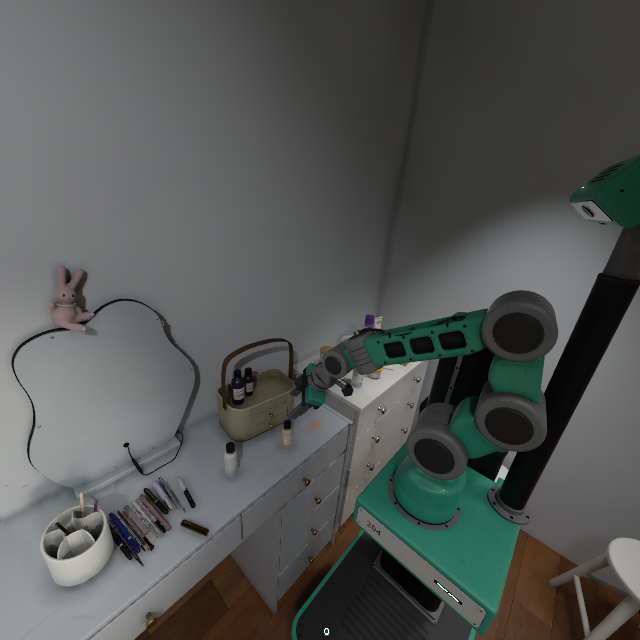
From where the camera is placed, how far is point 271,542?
1.033 meters

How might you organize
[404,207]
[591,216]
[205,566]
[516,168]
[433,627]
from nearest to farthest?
[591,216], [205,566], [433,627], [516,168], [404,207]

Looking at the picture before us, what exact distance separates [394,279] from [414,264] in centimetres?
14.8

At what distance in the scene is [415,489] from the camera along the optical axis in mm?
617

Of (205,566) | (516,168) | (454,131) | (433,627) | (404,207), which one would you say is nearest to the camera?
(205,566)

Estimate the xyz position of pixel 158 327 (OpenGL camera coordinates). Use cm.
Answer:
(-44.4, -2.1, -82.2)

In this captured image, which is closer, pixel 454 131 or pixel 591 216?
pixel 591 216

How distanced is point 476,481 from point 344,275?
0.999 m

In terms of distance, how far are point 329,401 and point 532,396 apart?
88.6 centimetres

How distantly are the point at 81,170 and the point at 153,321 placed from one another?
0.369 meters

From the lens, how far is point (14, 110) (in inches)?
21.36

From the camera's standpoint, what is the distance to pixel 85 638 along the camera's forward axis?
0.559 meters

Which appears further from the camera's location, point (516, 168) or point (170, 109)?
point (516, 168)

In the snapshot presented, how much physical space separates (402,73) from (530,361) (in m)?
1.431

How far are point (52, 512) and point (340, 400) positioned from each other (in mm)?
901

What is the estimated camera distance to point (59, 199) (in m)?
0.625

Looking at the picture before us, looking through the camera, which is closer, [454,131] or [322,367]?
[322,367]

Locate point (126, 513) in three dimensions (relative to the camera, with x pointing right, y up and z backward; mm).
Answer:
(-497, -497, -766)

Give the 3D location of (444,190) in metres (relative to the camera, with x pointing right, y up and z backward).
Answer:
(0.599, 0.624, -1.437)

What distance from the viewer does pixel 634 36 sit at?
0.956m

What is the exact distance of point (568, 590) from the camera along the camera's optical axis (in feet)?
4.405

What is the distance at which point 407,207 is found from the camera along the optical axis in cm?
157.7

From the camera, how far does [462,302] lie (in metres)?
1.506
